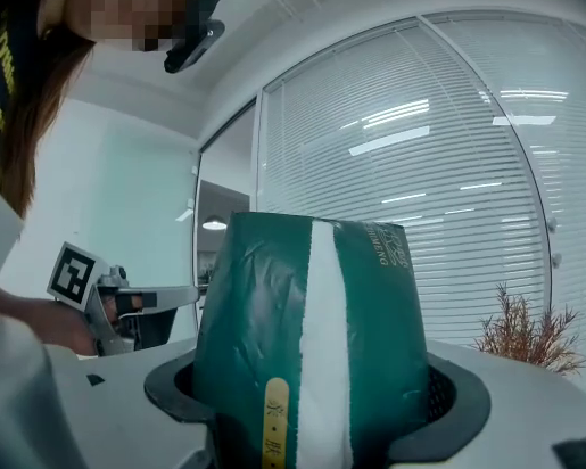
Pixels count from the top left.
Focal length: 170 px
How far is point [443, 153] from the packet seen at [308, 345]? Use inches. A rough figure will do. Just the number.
26
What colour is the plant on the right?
The plant is reddish-brown.
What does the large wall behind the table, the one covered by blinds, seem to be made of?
It seems to be made of glass panels.
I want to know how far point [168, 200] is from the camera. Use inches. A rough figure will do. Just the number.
51
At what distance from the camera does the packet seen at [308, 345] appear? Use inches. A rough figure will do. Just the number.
2
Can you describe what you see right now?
I see a green packet with a white strip close up between dark gripper jaws, with a person holding a device with a square black-and-white marker on the left, and a dried-looking plant and window blinds behind.
